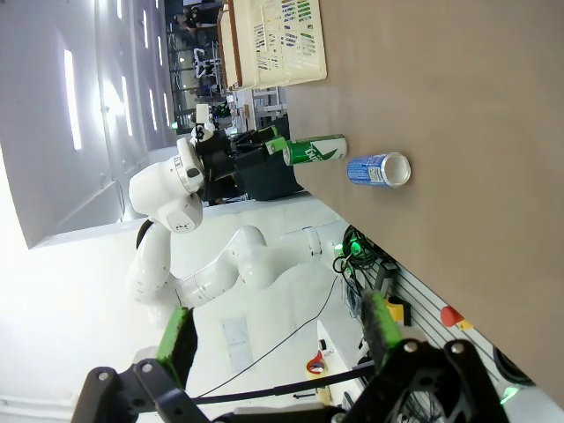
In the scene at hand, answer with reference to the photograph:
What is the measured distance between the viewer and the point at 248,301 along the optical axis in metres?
2.153

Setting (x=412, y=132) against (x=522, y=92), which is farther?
(x=412, y=132)

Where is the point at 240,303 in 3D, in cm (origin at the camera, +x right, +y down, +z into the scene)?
(-28.8, 59.5, 214.4)

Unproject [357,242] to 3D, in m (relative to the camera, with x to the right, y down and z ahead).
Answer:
(0.230, 0.076, 0.946)

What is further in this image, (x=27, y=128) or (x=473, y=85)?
(x=27, y=128)

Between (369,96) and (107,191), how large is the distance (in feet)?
12.061

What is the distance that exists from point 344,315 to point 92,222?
282.2cm

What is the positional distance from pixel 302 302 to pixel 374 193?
1.825m

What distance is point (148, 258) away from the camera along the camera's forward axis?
76.4 cm

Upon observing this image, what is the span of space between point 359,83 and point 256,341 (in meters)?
2.140

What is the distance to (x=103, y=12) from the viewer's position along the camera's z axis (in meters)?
3.172

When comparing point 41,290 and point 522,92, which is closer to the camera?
point 522,92

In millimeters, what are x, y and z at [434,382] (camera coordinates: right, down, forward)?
(53, 57, 91)

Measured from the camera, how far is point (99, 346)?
1.995m

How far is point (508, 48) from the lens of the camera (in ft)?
0.740

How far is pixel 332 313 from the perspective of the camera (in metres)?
1.257

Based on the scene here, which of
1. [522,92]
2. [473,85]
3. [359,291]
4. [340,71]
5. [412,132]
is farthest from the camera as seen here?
[359,291]

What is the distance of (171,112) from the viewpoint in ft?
18.503

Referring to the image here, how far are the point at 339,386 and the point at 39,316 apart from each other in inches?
85.85

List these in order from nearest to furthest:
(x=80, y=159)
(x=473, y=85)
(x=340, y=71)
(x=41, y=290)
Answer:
(x=473, y=85), (x=340, y=71), (x=41, y=290), (x=80, y=159)

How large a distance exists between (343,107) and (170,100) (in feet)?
19.097

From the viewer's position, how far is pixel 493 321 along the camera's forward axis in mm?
317

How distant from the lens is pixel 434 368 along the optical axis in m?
0.089
